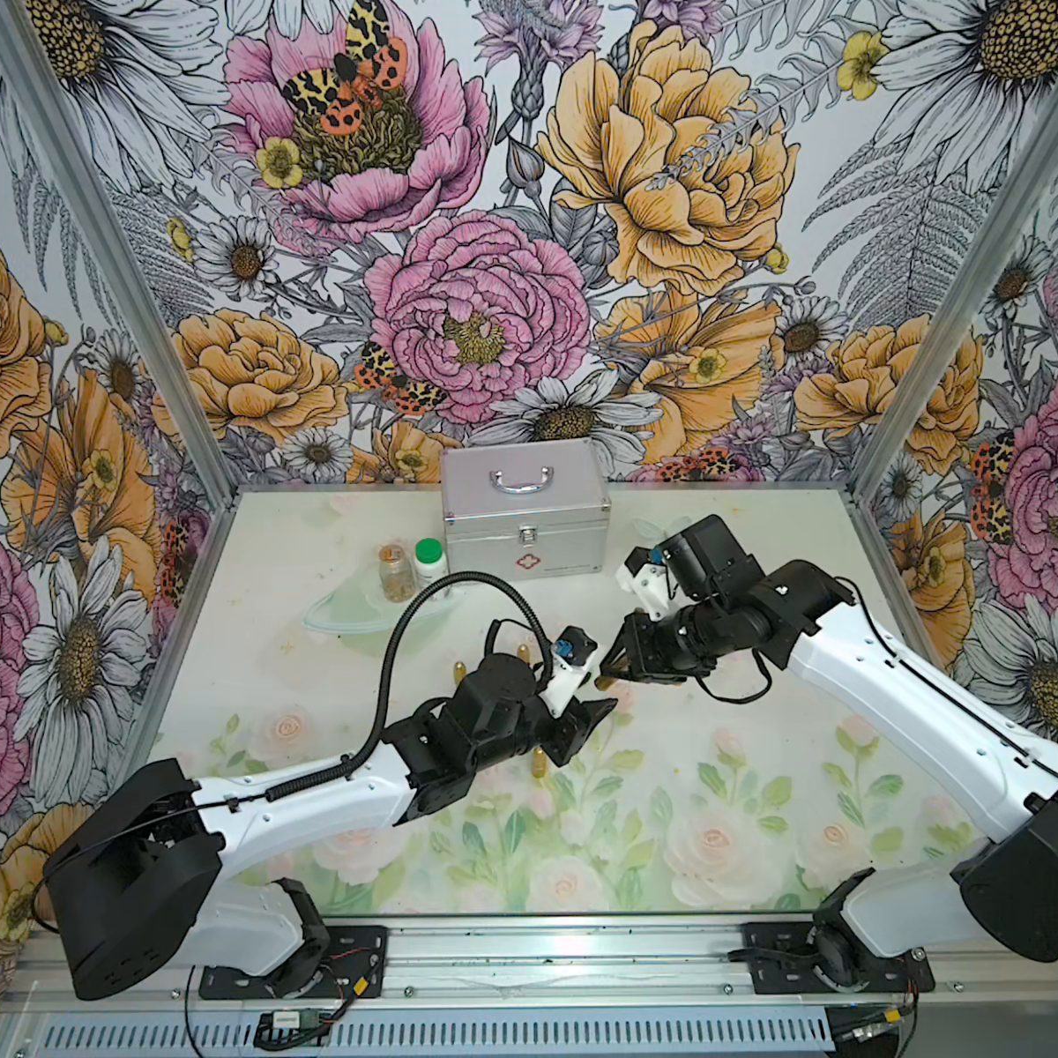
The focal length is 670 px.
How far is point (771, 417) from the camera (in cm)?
116.6
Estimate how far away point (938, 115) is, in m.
0.816
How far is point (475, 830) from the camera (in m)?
0.851
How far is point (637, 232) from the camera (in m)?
0.920
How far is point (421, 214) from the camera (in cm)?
90.3
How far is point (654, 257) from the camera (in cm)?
95.0
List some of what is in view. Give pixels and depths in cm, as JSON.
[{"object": "clear jar brown contents", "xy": [395, 574], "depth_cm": 103.8}]
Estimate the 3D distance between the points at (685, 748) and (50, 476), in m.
0.882
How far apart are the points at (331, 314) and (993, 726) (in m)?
0.948
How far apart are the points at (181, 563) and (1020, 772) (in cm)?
114.2
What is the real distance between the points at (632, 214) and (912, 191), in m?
0.368
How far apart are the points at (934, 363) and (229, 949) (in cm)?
119.8
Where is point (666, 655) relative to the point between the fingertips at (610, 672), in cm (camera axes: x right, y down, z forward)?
4.3, -3.5, -9.7
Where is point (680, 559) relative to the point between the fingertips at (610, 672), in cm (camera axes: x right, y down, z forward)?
4.6, -13.2, -14.1
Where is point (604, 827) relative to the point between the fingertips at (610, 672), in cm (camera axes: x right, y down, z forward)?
0.4, 21.4, 8.4
